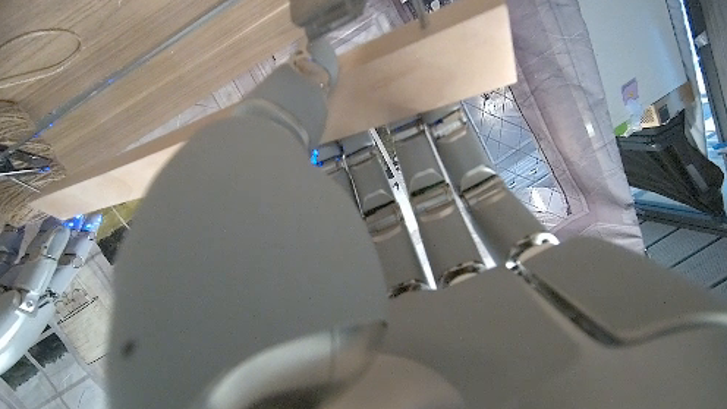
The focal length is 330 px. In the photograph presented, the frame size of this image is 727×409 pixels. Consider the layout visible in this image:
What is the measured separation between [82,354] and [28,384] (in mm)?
152

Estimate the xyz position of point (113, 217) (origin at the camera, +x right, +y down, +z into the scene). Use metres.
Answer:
(-0.528, 0.026, 0.661)

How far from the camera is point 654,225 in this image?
203.1 centimetres

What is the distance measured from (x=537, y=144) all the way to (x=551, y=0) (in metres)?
0.262

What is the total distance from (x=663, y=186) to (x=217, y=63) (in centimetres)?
231.4

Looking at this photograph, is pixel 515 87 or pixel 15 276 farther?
pixel 515 87

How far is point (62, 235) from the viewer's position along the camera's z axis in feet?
1.090

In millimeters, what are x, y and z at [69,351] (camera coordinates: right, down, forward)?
(-662, 303, 691)

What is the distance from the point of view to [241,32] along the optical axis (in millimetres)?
495

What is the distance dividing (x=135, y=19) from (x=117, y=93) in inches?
6.07

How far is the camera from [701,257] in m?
1.742

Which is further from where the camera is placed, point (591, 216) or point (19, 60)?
point (591, 216)

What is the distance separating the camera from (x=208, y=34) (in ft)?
1.452

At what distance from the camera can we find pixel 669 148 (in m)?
1.780

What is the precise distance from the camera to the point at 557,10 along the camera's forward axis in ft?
2.289

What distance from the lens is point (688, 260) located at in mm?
1770

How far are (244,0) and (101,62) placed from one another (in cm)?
17.8

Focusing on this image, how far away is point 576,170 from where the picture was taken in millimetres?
757

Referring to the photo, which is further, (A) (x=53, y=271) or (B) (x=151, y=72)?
(B) (x=151, y=72)

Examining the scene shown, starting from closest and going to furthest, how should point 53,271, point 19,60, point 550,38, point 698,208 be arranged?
point 19,60 → point 53,271 → point 550,38 → point 698,208

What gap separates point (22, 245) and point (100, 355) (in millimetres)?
524

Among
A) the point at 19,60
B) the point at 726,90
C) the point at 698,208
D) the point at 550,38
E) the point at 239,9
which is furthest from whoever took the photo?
the point at 698,208

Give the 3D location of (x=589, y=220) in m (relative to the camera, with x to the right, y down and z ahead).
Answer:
(0.513, 0.035, 0.769)
